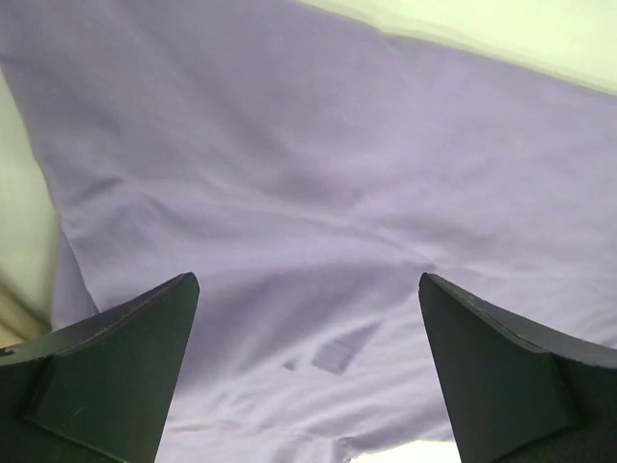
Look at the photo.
For this photo, is the surface at (496,442) or the surface at (469,192) closer to the camera? Answer: It's the surface at (496,442).
For this photo, is the cloth located at (318,193) or the surface at (600,278) closer to the camera? Answer: It's the cloth located at (318,193).
For this photo, is the surface at (479,270) or the surface at (406,16) closer to the camera? Answer: It's the surface at (406,16).
For this photo, is the surface at (226,139) or the surface at (392,327) closer to the camera? Answer: It's the surface at (226,139).
What's the spatial distance between the cloth located at (318,193) and the surface at (469,192)? Use centimeters. Answer: ~10 centimeters
How much is the distance from the surface at (479,270) to the surface at (600,278)? Use centimeters. Answer: I'd say 13 centimeters.
